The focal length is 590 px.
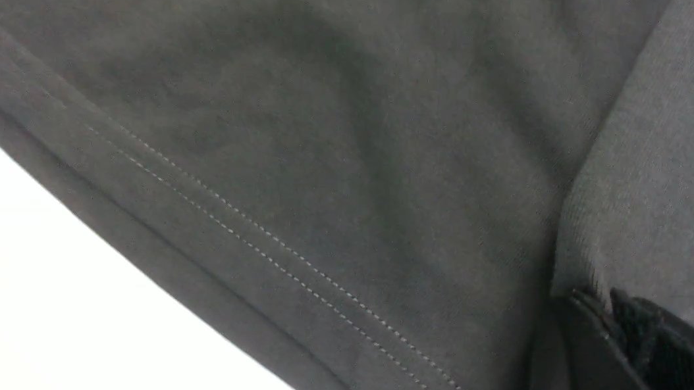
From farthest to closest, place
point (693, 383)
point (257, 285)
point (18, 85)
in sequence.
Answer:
point (18, 85) → point (257, 285) → point (693, 383)

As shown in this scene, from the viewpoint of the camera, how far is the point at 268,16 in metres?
0.190

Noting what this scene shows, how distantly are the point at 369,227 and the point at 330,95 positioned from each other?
0.141 ft

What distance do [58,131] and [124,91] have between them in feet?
0.092

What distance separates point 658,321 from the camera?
0.102 m

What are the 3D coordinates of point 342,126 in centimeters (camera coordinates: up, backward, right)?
(2.1, -18.5, -0.2)

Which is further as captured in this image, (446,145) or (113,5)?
(113,5)

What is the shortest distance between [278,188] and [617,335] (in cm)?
11.5

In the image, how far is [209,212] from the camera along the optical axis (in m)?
0.193

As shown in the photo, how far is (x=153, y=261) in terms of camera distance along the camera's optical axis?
200mm

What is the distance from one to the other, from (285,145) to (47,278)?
0.096 meters

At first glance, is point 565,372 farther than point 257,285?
No

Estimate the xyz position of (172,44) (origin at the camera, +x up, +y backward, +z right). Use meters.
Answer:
(0.049, -0.198, -0.057)

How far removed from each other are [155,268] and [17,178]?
60 millimetres

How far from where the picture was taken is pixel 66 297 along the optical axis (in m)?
0.207

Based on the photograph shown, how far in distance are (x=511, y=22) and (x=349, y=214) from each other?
7.4 cm

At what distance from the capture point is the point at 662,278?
6.37 inches

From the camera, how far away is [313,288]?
0.184 metres

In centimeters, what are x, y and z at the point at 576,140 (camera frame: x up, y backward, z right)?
(1.6, -16.7, 6.5)

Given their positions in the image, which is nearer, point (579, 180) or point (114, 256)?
point (579, 180)

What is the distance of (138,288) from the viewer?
20.2 cm

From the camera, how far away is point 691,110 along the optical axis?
16.2cm

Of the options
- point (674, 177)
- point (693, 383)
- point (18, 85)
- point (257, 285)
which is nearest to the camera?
point (693, 383)
